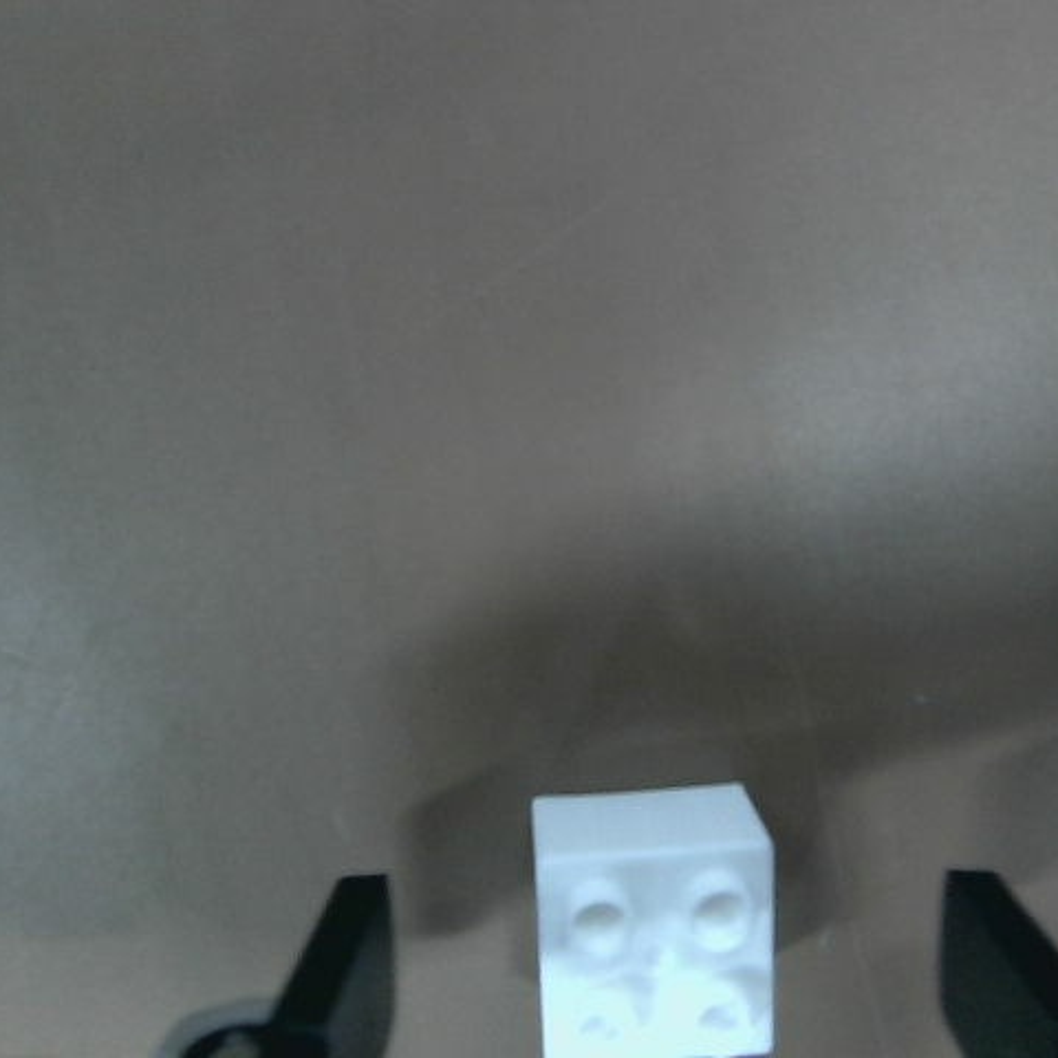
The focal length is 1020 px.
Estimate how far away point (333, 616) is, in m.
0.150
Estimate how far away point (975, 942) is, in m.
0.135
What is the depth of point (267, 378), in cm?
14.3
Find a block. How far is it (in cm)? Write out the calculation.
Location: (655, 880)
Endpoints: (539, 929), (773, 918)
Size in pixels = sqrt((773 - 539)^2 + (929 - 918)^2) = 234 px
True size: about 3.2 cm
Depth = focal length * true size / size in pixels = 1020 * 3.2 / 234 = 13.9 cm
